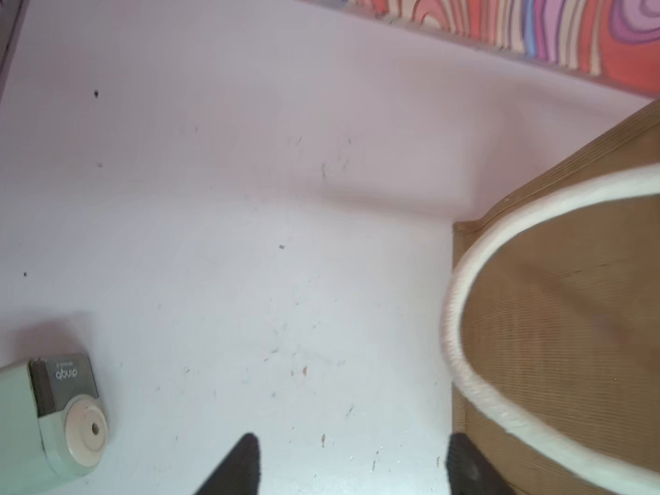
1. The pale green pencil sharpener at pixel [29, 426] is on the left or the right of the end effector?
Left.
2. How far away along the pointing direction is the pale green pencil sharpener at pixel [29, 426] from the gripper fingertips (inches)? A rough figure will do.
3 in.
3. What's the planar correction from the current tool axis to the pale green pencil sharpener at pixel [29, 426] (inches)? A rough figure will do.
8 in to the left, 4 in down.
